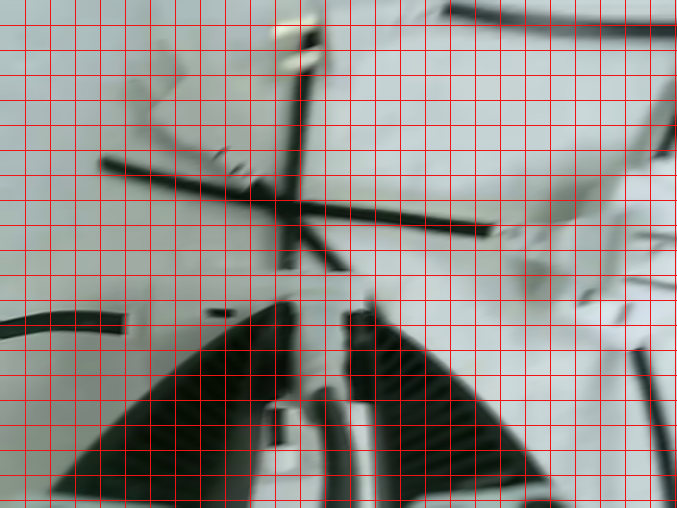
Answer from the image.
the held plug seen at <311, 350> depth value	0.125 metres
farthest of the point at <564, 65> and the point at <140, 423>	The point at <564, 65>
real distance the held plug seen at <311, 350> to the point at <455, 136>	0.093 metres
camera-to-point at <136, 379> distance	0.191 metres
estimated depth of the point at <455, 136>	0.186 metres
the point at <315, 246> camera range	0.181 metres
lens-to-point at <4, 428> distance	0.192 metres
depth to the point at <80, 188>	0.192 metres
